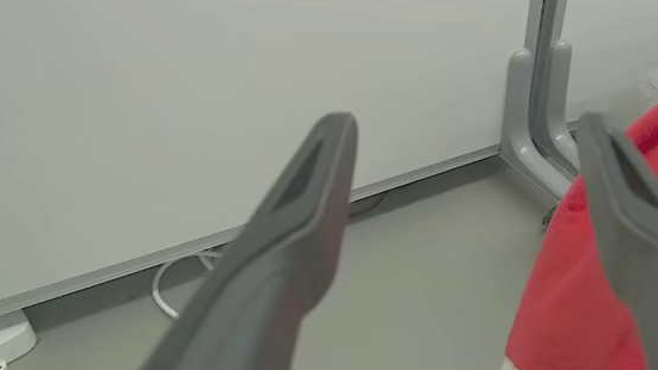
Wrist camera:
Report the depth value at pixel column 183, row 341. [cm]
7.4 centimetres
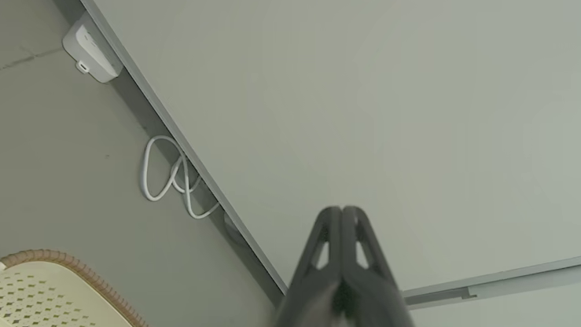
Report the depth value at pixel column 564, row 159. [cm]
61.8 centimetres
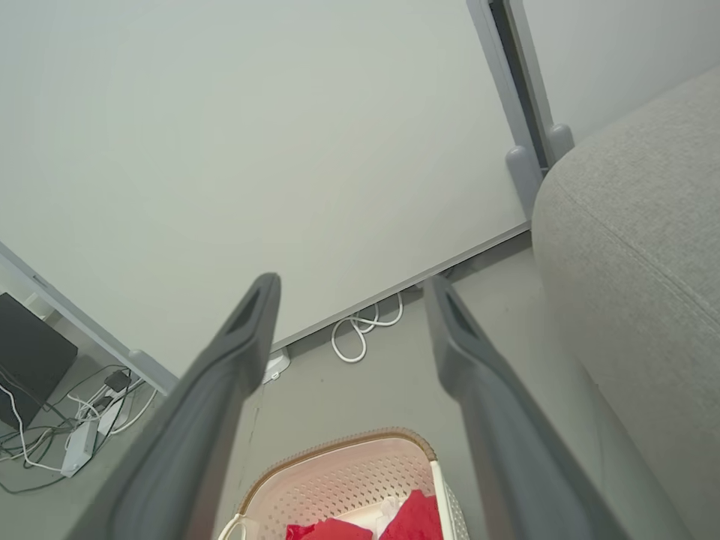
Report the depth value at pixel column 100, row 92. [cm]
56.6 centimetres
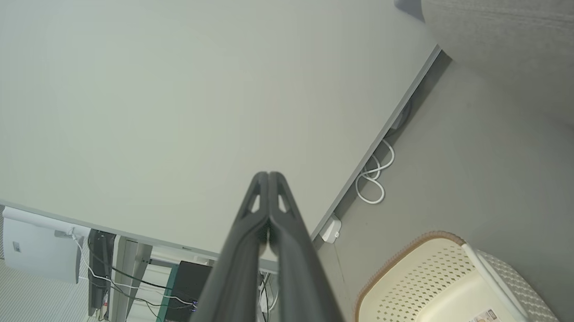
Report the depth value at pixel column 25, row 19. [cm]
50.1 centimetres
